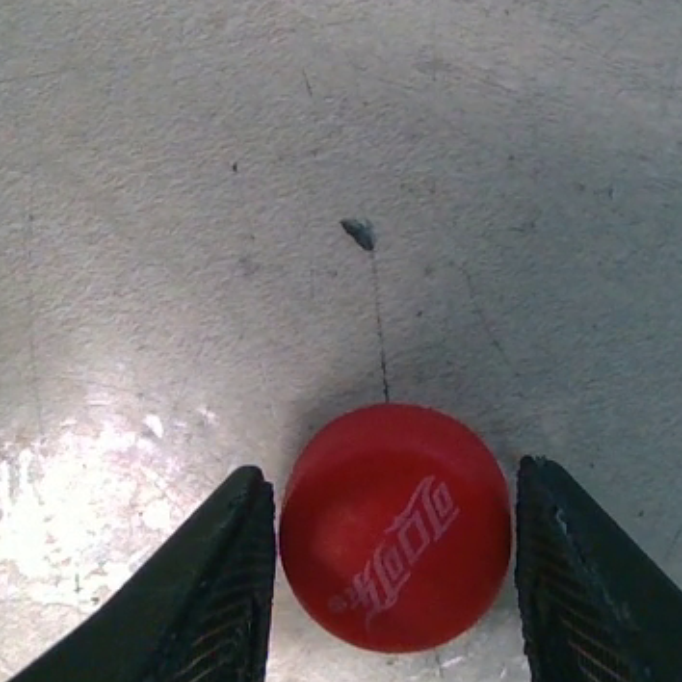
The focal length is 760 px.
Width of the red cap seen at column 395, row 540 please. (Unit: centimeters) 2.9 centimeters, roughly.
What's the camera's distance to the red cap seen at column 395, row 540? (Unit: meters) I'd estimate 0.089 meters.
